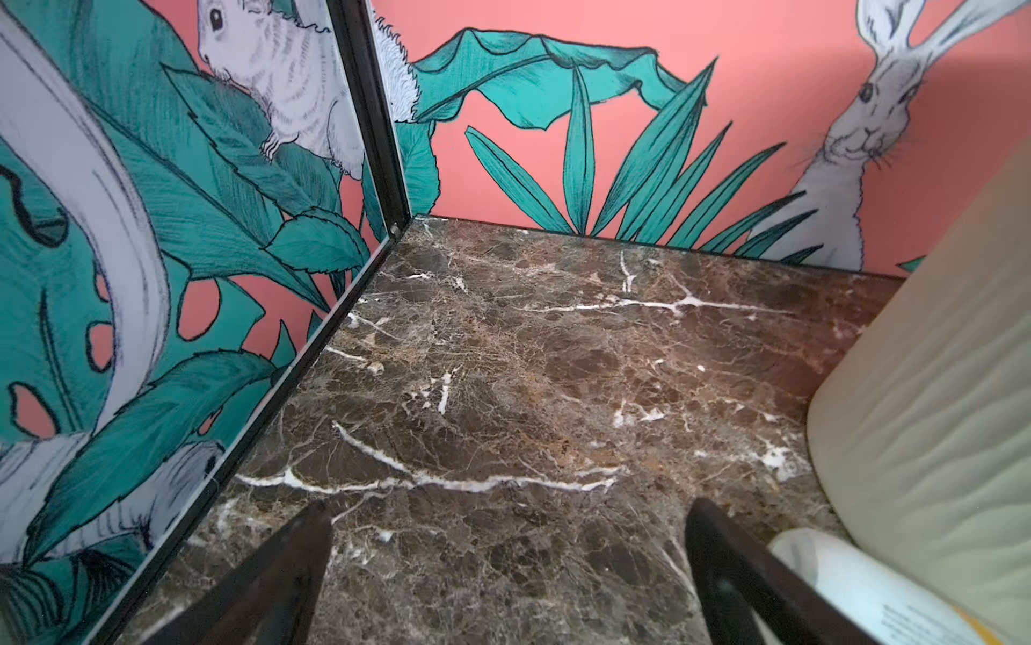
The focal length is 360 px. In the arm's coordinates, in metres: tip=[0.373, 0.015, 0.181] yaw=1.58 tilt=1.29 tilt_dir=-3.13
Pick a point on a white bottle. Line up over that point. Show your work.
White bottle: at (904, 616)
Going straight down, the gripper lands at: (501, 636)
Offset right in the picture ~ 0.176 m
Offset up in the picture ~ -0.005 m, ignoring height (the point only appears above the landing spot because of the viewpoint)
Picture right, in the arm's axes = (cos(yaw), sin(yaw)) = (cos(1.58), sin(1.58)) = (-0.009, 1.000)
Picture up, in the arm's axes = (-sin(yaw), cos(yaw)) = (-1.000, -0.009)
Move = offset right * picture right + offset up * picture up = 0.176 * (-0.009, 1.000) + (-0.005) * (-1.000, -0.009) = (0.003, 0.176) m
Target = tip + move = (0.373, 0.015) + (0.003, 0.176) = (0.376, 0.191) m
Distance to move = sqrt(0.003**2 + 0.176**2) = 0.176 m
Already lined up (within 0.02 m)? 0.176 >= 0.02, so no
